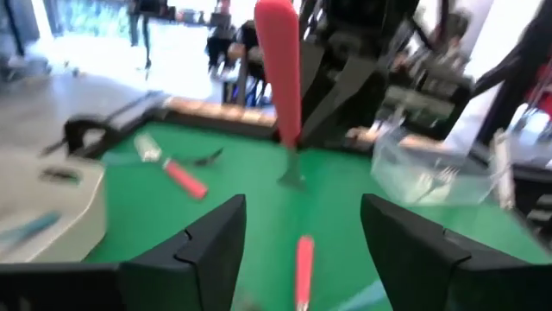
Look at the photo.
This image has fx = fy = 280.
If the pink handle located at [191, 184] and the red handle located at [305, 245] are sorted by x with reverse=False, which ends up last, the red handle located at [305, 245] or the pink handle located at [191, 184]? the red handle
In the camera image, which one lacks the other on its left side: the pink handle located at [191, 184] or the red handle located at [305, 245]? the pink handle
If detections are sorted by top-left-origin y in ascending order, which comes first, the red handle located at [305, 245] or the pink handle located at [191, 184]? the pink handle
